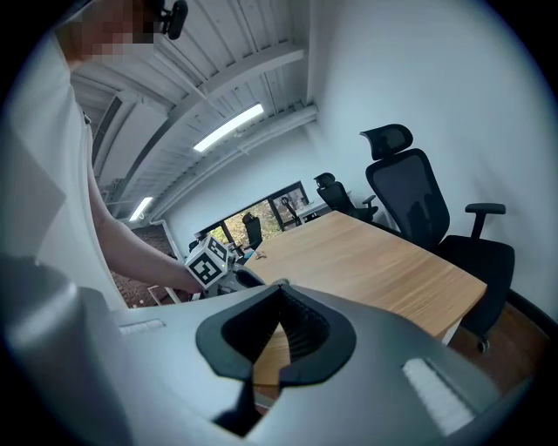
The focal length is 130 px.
- distance from camera to point (378, 224): 1.83 m.
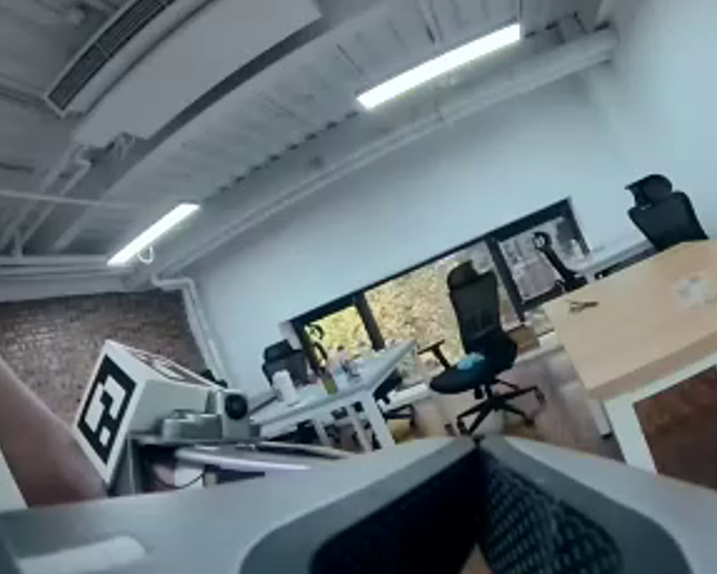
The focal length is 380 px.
- distance from camera to point (525, 185): 3.35 m.
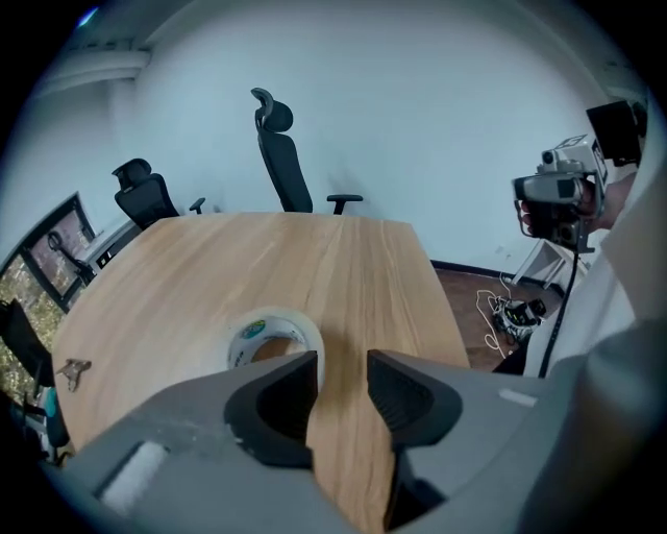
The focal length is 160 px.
- distance from camera to point (291, 221): 0.46 m.
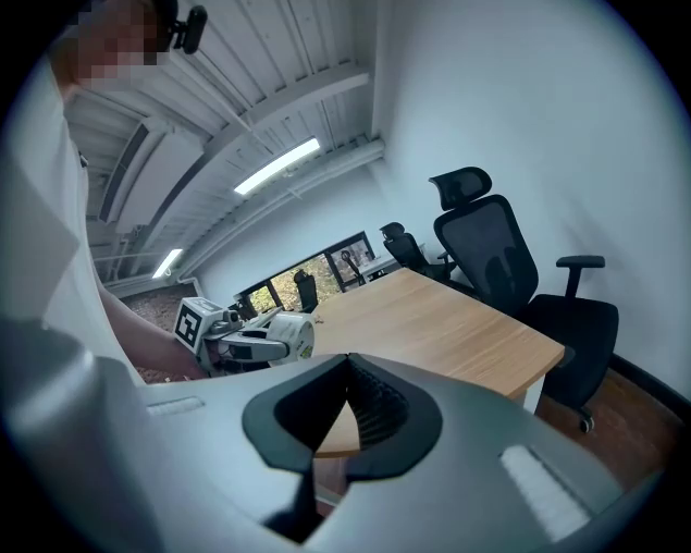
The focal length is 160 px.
- distance from camera to point (347, 229): 3.16 m.
